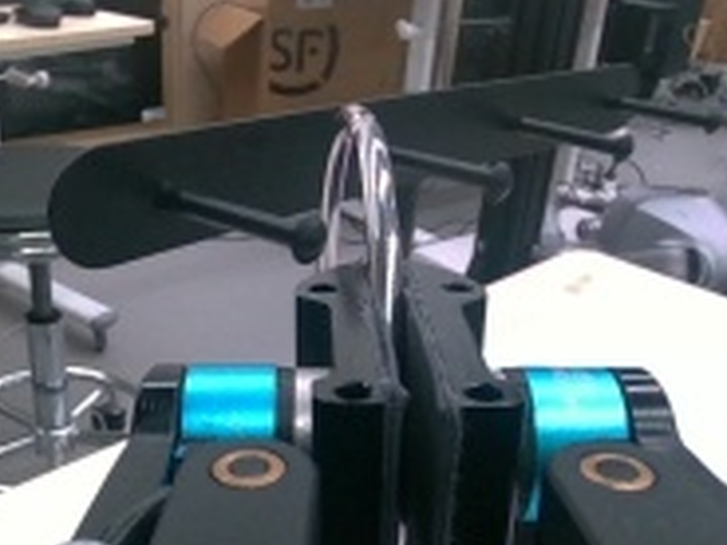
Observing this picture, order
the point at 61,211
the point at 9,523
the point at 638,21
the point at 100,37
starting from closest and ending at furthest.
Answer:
the point at 61,211, the point at 9,523, the point at 100,37, the point at 638,21

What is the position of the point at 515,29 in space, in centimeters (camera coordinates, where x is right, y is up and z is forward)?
(22.9, 36.8, 135.2)

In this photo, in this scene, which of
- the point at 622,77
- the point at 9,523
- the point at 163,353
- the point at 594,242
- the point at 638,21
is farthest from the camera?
the point at 638,21

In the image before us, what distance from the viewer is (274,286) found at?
6.686 ft

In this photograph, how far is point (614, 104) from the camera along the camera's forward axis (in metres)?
0.314

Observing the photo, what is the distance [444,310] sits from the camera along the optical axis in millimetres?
101

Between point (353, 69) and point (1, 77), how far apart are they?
114.9cm

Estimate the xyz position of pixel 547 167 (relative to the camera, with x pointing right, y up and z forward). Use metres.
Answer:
(0.291, 0.165, 1.405)

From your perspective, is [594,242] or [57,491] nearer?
[57,491]

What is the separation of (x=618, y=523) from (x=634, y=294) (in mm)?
589

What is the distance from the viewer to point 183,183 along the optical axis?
0.579 feet

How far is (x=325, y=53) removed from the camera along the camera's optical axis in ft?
8.377

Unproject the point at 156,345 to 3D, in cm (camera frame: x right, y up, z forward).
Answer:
(-42.6, -15.1, 173.2)

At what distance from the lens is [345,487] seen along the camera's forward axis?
0.082 m

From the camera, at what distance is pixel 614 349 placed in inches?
21.13

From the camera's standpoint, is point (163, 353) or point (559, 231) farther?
point (559, 231)

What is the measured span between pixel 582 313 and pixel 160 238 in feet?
1.477

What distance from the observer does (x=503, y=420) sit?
80 mm

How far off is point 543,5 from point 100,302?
3.670 feet

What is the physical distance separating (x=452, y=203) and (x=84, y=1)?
4.406 feet

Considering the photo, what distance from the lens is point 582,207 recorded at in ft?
8.531

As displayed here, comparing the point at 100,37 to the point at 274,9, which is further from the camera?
the point at 274,9
